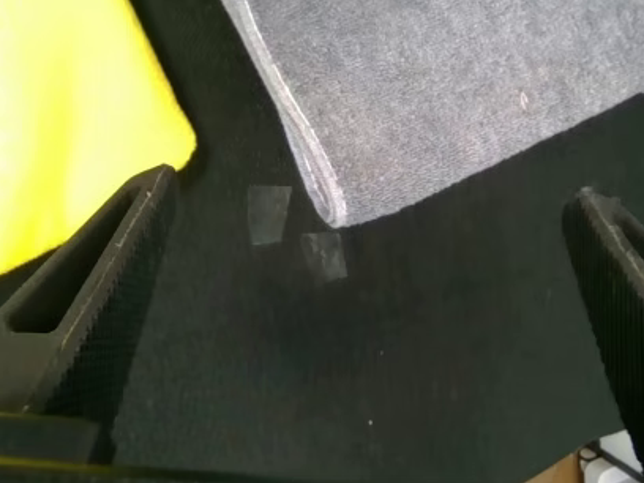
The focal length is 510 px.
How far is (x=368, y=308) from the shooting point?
0.871 ft

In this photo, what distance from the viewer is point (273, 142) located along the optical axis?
24.2cm

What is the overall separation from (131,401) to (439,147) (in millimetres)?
192

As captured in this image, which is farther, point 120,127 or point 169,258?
point 169,258

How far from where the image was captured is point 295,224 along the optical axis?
9.82 inches

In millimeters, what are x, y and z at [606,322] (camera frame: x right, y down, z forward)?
(56, 16, 100)

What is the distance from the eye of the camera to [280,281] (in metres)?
0.250

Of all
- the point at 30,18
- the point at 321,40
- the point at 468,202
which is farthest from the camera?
the point at 468,202

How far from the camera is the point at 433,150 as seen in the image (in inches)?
10.11

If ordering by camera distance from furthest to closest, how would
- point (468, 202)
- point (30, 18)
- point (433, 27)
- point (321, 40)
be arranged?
point (468, 202) > point (433, 27) > point (321, 40) > point (30, 18)

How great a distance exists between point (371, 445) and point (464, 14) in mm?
229

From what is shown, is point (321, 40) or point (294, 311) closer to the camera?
point (321, 40)

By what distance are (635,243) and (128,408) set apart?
8.47 inches

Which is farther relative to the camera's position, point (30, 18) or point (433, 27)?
point (433, 27)

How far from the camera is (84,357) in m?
0.077

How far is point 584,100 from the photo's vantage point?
11.09 inches

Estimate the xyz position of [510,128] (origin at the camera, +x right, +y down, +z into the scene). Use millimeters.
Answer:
(99, -60, 269)

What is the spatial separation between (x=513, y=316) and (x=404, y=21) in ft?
0.564

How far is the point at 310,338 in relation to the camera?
25.7 centimetres

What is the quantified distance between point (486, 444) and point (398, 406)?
66 millimetres

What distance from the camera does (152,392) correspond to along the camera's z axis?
0.236m

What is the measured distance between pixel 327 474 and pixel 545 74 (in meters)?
0.242

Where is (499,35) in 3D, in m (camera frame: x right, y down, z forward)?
(0.092, -0.106, 0.263)
